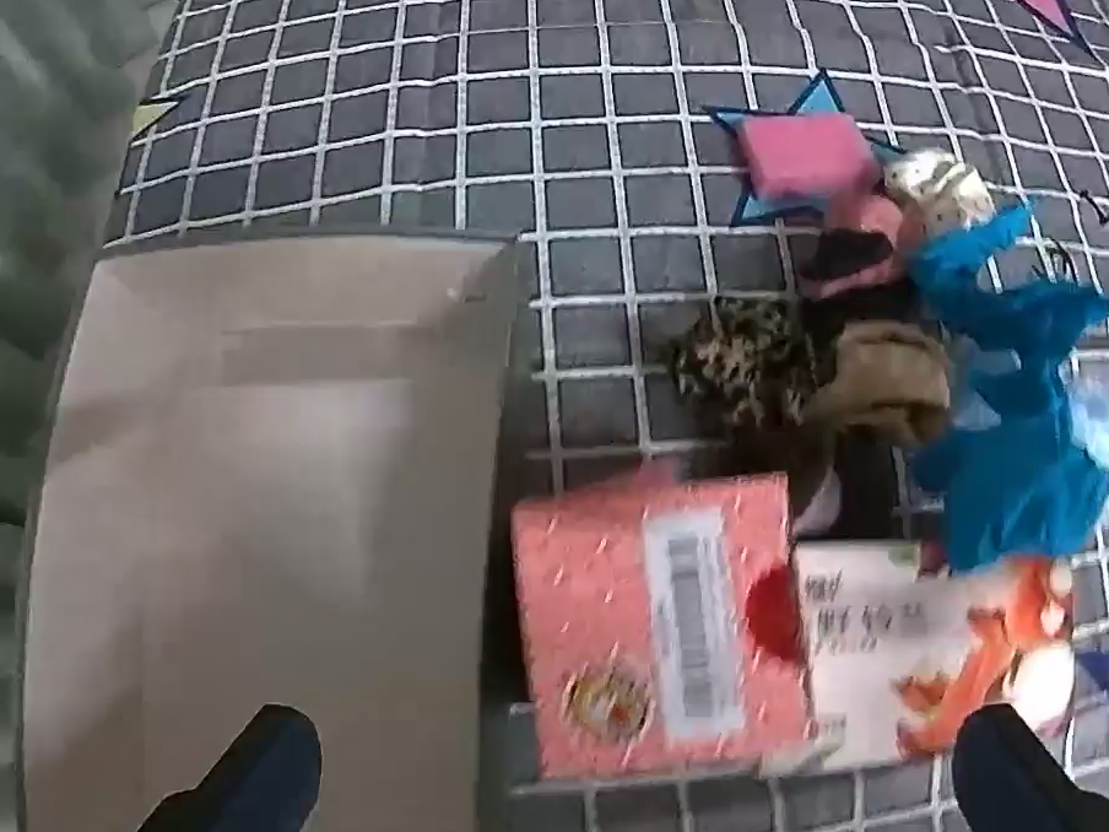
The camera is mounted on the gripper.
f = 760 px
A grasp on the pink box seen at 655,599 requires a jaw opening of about 7.3 centimetres.
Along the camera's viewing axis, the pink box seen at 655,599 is 19.7 centimetres out.
